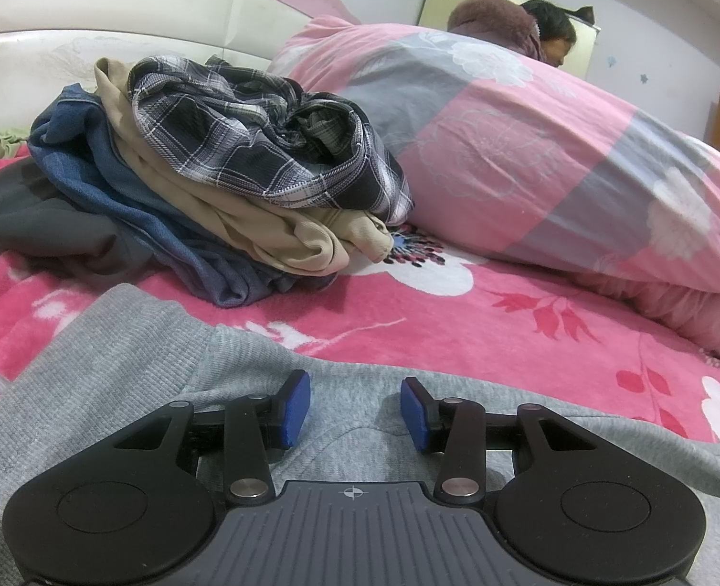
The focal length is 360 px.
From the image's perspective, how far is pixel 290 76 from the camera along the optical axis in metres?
0.492

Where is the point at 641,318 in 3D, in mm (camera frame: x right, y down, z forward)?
(462, 39, 451)

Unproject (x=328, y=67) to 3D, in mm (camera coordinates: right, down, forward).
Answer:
(-43, -317, 429)

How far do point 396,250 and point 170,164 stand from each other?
258 mm

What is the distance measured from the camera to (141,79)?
6.06 inches

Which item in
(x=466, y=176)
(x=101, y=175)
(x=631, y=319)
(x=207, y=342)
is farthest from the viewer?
(x=631, y=319)

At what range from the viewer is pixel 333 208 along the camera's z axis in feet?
0.671

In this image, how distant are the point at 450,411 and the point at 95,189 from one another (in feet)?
0.735

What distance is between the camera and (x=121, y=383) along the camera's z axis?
0.100 metres

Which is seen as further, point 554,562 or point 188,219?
point 188,219

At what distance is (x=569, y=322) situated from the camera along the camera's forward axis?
1.177ft

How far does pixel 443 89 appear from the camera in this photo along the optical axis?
368 mm

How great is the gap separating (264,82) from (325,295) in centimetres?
19.0

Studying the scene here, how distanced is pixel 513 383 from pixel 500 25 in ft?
2.603

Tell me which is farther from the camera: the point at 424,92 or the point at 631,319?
the point at 631,319

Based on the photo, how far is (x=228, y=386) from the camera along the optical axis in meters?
0.127

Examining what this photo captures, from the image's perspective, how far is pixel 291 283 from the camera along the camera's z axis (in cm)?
24.1

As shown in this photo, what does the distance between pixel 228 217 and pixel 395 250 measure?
0.219 metres

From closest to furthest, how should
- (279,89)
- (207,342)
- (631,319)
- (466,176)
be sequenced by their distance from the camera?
(207,342) < (279,89) < (466,176) < (631,319)

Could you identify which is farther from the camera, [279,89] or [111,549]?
[279,89]

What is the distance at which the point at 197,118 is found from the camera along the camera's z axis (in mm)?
181

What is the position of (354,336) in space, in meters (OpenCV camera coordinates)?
(-0.003, 0.027, 0.225)

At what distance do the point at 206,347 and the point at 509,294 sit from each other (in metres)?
0.334
